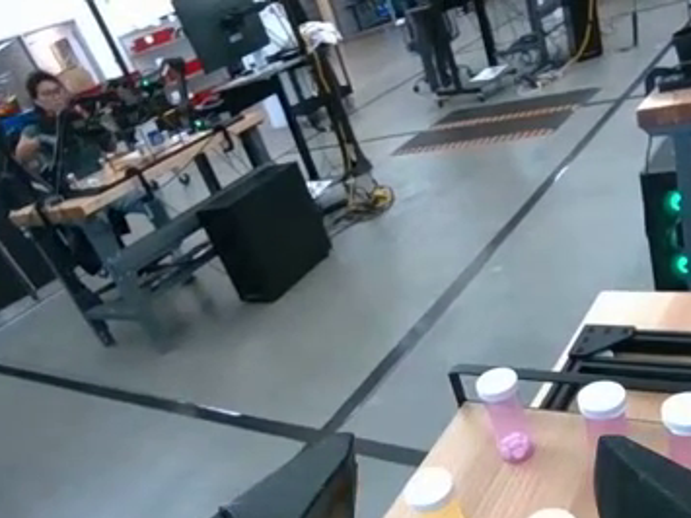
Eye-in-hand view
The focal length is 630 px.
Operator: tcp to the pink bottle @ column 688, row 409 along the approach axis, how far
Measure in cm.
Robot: about 20.0 centimeters
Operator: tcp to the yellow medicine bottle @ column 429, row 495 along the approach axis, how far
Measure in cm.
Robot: about 18.7 centimeters
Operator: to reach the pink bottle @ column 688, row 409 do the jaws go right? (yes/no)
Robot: yes
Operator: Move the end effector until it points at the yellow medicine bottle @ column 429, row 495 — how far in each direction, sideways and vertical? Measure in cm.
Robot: 1.1 centimeters to the left, 12.5 centimeters down
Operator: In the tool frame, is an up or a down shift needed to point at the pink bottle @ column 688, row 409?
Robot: down
